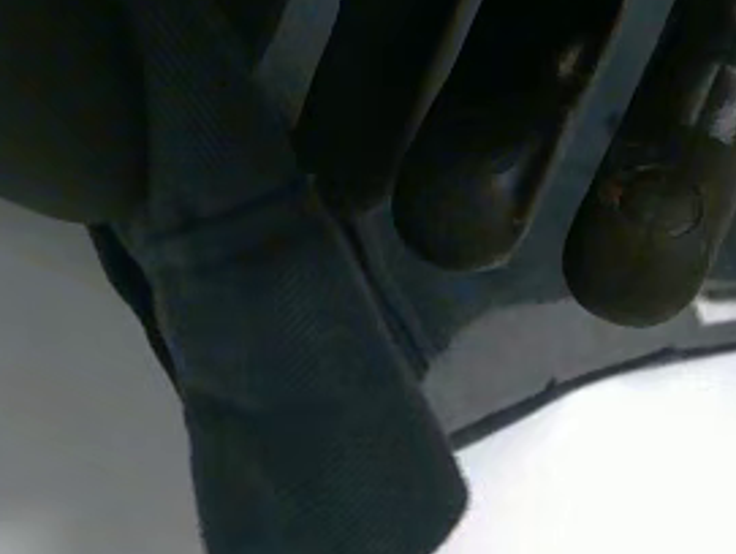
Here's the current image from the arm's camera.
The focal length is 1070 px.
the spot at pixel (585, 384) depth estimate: 0.296 meters
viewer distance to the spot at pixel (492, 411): 0.263 meters
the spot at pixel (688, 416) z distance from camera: 0.328 meters
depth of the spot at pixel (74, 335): 0.191 meters
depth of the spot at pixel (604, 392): 0.301 meters
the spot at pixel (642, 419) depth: 0.309 meters
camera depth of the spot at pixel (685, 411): 0.329 meters
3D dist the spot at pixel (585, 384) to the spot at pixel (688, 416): 0.051 meters
